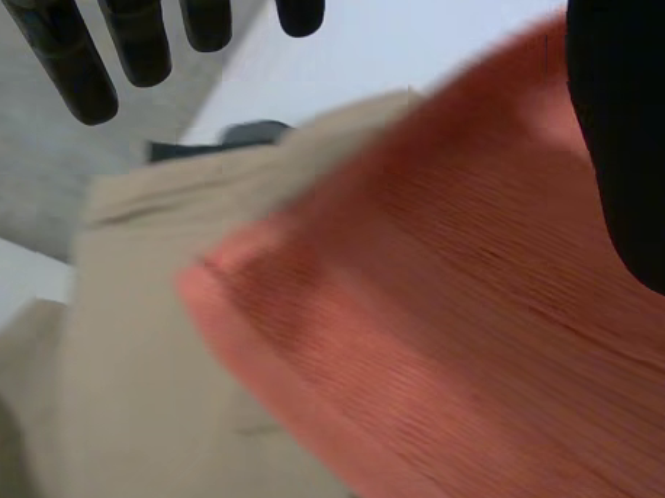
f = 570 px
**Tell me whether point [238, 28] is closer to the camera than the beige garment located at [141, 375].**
Nope

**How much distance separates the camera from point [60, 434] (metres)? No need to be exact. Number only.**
0.26

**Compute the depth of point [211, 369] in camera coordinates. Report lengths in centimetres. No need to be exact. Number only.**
23

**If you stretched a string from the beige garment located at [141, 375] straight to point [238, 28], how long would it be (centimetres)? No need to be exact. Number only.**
54

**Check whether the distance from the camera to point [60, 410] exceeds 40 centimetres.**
Nope

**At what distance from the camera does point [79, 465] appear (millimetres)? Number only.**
251

